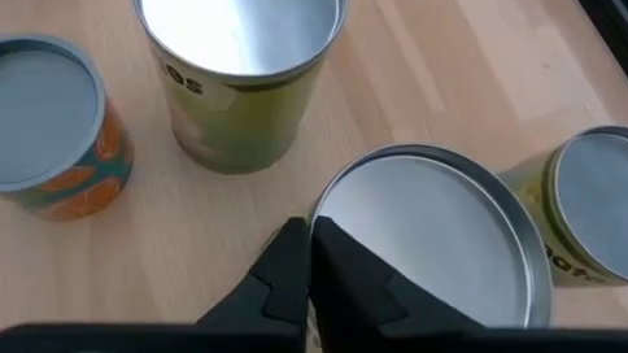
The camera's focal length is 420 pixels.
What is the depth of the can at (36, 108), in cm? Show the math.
Real span ~ 6.5 cm
Edge pixels: (2, 196), (63, 40)
Span in pixels = sqrt((63 - 2)**2 + (196 - 40)**2) = 168 px
Distance from the camera = focal length * real span / span in pixels = 420 * 6.5 / 168 = 16.2 cm
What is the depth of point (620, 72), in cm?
31.3
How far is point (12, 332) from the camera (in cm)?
3.4
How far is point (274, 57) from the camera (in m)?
0.13
